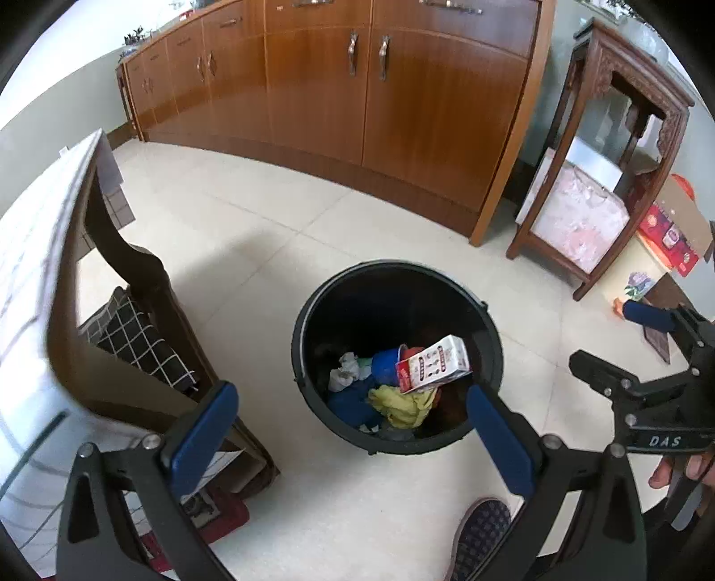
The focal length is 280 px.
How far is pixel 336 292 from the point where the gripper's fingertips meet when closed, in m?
0.225

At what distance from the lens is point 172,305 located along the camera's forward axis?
18.94 inches

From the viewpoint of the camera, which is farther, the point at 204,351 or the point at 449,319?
the point at 204,351

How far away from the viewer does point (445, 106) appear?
49.7 cm

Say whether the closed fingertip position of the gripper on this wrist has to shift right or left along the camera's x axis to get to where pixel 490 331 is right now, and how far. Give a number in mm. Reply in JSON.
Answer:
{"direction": "right", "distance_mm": 175}

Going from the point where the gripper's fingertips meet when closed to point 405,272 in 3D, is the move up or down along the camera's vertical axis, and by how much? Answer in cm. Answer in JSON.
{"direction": "up", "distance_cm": 7.9}

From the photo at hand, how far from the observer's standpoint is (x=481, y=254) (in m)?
0.731

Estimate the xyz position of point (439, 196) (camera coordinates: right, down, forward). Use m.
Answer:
(0.260, -0.313, 0.714)

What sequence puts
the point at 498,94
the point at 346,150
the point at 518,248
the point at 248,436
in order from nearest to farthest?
the point at 248,436 → the point at 498,94 → the point at 518,248 → the point at 346,150

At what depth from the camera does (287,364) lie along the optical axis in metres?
0.523

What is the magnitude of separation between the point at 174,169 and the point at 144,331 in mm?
1055

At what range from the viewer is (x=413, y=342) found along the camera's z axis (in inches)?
18.25

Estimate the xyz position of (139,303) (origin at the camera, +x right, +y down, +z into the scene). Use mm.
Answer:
(-453, -4, 464)

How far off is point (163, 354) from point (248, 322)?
0.211 meters

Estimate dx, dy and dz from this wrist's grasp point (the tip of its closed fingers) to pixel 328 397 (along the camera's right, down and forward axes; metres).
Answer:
(-0.032, 0.110, 0.280)

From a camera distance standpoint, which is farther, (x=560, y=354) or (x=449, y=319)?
(x=560, y=354)

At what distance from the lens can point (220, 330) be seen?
21.95 inches

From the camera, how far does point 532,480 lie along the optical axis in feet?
0.172

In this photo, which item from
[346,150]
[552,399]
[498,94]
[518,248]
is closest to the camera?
[498,94]

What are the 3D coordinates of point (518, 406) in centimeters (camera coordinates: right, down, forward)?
(36.6, 21.7, 47.9)

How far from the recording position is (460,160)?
58.8cm

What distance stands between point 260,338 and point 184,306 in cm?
23.2

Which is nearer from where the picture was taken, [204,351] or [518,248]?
[204,351]

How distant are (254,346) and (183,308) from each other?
22.9 cm

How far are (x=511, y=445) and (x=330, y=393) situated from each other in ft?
1.229

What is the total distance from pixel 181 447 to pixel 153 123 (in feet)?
6.796

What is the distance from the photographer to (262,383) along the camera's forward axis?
0.498 metres
